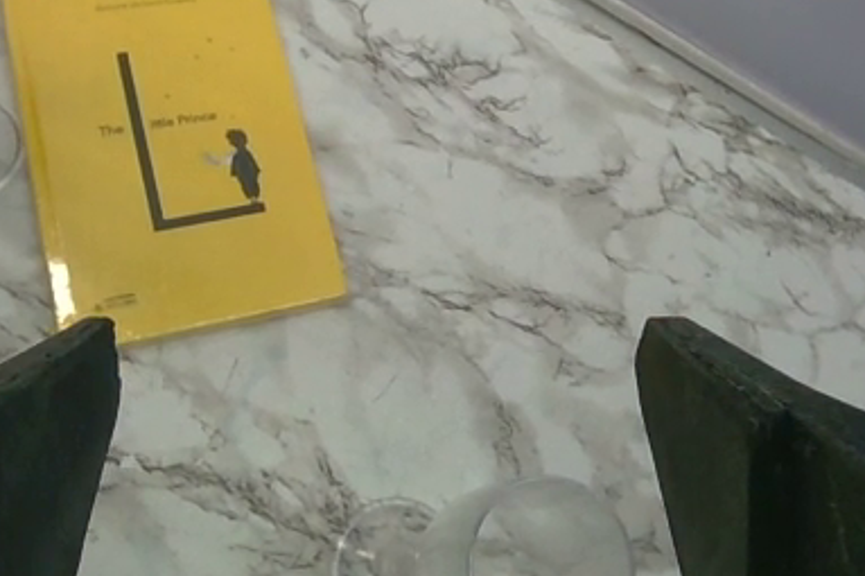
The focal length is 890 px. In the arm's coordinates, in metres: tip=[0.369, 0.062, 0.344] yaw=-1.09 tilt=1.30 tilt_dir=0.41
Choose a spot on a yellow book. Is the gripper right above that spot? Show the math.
Yellow book: at (172, 168)
Going straight down, the gripper lands at: (233, 516)
Gap right in the image ≈ -0.046 m
Gap up in the image ≈ 0.178 m
Image right, in the arm's axes = (cos(yaw), sin(yaw)) = (cos(-1.09), sin(-1.09)) = (0.462, -0.887)
Image up, in the arm's axes = (-sin(yaw), cos(yaw)) = (0.887, 0.462)
Move = gap right × image right + gap up × image up = -0.046 × (0.462, -0.887) + 0.178 × (0.887, 0.462) = (0.137, 0.123) m
Target = tip + move = (0.369, 0.062) + (0.137, 0.123) = (0.506, 0.185) m
Length of the move = √(0.137² + 0.123²) = 0.184 m
Lined up (within 0.02 m)? 0.184 ≥ 0.02, so no
